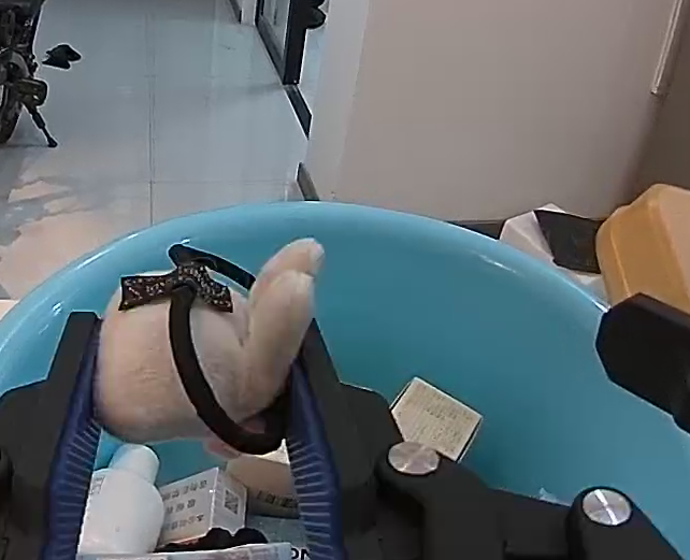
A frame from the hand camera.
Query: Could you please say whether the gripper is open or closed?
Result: Partly open, around an object
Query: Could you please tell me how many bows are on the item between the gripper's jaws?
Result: There is one bow.
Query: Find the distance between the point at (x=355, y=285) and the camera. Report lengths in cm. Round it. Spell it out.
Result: Thirty-four centimetres.
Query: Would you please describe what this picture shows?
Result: A black gripper with blue ridged pads holds a pale plush item with a dark band and bow over a blue tub containing boxes and a white bottle, with a tiled floor beyond.
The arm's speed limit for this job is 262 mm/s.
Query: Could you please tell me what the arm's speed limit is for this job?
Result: 262 mm/s
